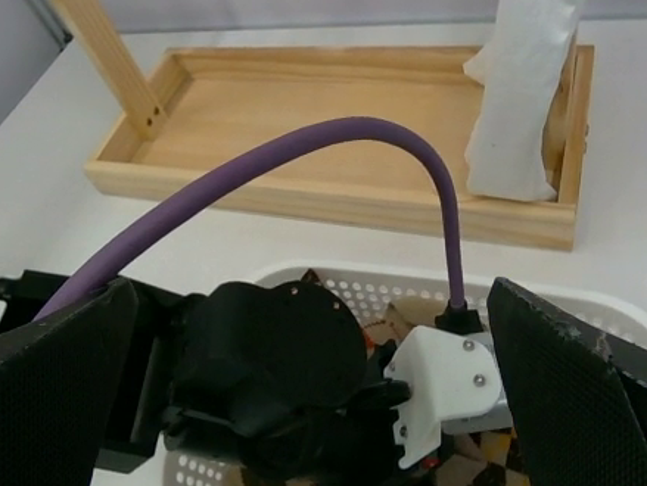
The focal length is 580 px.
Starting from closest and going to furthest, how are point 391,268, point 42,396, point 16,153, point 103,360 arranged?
1. point 42,396
2. point 103,360
3. point 391,268
4. point 16,153

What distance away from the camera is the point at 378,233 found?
60.0 centimetres

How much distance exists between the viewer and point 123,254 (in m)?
0.145

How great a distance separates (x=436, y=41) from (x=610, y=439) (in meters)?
0.744

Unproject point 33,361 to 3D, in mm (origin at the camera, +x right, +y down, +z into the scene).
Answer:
(-49, 20, 98)

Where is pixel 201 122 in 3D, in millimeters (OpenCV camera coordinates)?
(-166, -163, 775)

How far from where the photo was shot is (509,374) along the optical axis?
0.137m

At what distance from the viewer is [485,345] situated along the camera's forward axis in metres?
0.291

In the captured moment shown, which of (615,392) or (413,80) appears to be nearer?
(615,392)

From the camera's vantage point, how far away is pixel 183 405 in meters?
0.254

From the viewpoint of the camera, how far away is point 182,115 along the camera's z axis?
0.797 m

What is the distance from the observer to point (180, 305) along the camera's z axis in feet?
0.974

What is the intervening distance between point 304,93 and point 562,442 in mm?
693

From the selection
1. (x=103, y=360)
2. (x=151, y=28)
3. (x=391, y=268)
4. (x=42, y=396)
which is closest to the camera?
(x=42, y=396)

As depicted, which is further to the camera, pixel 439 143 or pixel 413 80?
pixel 413 80

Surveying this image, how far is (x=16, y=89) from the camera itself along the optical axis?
3.324ft

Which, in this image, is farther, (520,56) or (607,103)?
(607,103)

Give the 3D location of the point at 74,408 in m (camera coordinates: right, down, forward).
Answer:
(-0.049, 0.033, 0.115)

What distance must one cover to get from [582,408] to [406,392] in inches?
8.25

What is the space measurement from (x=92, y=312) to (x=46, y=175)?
76.9cm

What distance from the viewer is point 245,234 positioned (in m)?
0.645

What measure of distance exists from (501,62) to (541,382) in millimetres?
295

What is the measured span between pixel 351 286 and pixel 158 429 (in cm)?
24.5
